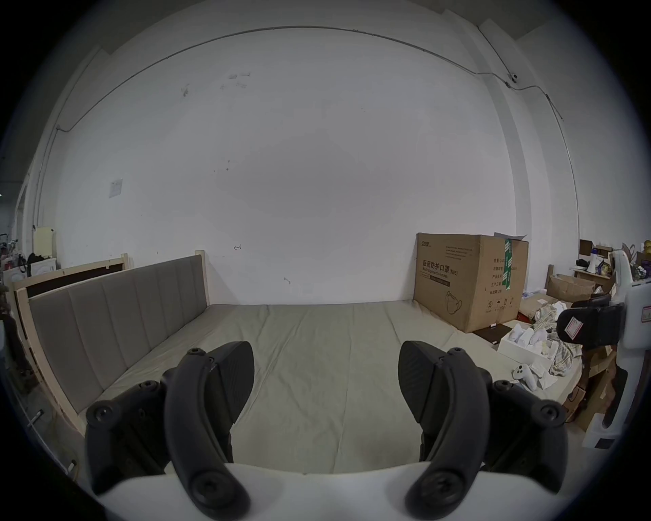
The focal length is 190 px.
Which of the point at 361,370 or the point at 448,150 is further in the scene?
the point at 448,150

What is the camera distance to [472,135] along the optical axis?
3.976 ft

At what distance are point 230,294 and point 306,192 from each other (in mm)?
869

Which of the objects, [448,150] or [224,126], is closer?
[224,126]

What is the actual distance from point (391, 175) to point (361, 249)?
22.63 inches

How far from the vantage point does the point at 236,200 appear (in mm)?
1155

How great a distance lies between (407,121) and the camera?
3.853ft

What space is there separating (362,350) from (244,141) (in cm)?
144.3

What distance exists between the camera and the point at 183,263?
905 mm

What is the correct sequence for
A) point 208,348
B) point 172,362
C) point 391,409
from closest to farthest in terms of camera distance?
point 391,409
point 172,362
point 208,348

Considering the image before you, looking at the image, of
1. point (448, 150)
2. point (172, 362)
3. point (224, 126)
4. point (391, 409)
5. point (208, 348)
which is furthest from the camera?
point (448, 150)

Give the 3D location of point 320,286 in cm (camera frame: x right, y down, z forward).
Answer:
(-3.3, 16.5, 127.8)

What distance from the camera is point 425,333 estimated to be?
2.658ft

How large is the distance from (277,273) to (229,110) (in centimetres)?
130.1

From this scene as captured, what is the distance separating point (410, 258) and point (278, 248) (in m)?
0.93

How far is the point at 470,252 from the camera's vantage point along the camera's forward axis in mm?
784

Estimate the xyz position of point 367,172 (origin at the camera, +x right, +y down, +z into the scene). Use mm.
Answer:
(284, -609, 1214)

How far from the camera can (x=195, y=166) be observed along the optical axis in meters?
1.08

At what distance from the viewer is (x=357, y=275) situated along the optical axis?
1294mm

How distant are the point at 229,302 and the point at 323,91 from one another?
1.73 meters

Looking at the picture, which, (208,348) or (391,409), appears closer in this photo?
(391,409)

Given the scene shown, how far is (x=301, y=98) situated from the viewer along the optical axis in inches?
43.09

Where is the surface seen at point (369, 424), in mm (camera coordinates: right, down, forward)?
(110, 406, 358)
